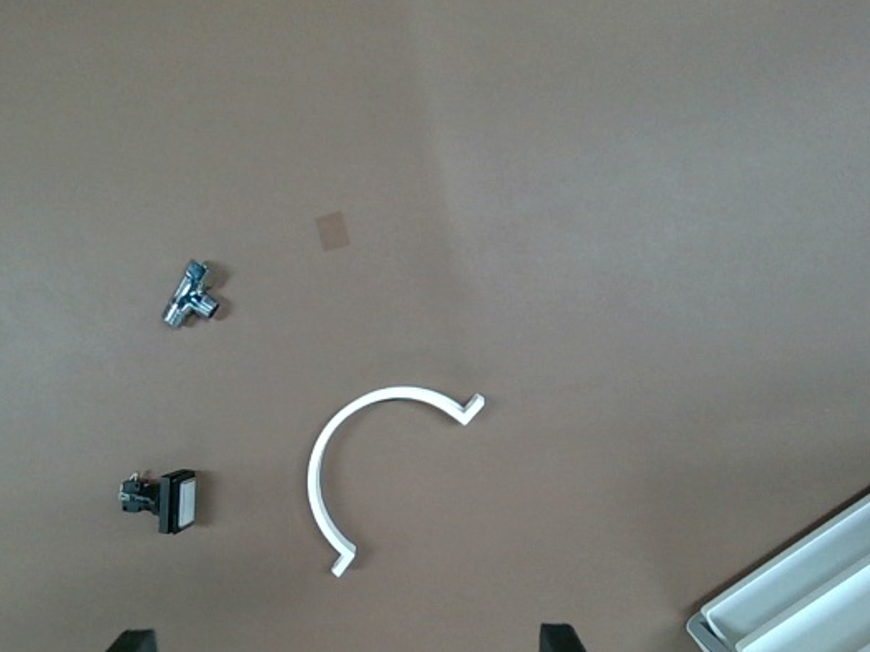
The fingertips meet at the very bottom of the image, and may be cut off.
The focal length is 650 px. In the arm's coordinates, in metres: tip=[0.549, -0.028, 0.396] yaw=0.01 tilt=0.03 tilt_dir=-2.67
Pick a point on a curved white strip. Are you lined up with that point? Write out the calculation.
Curved white strip: pixel (396, 393)
Spot straight below the gripper: (393, 421)
Offset right in the picture ≈ 0.003 m
Offset up in the picture ≈ 0.025 m
Picture right, in the arm's axes = (cos(yaw), sin(yaw)) = (cos(0.01), sin(0.01)) = (1.000, 0.010)
Picture up, in the arm's axes = (-sin(yaw), cos(yaw)) = (-0.010, 1.000)
Move = offset right × picture right + offset up × picture up = 0.003 × (1.000, 0.010) + 0.025 × (-0.010, 1.000) = (0.003, 0.025) m
New position = tip + move = (0.549, -0.028) + (0.003, 0.025) = (0.552, -0.003) m
Length of the move = √(0.003² + 0.025²) = 0.025 m
Lined up (within 0.02 m)? 0.025 ≥ 0.02, so no
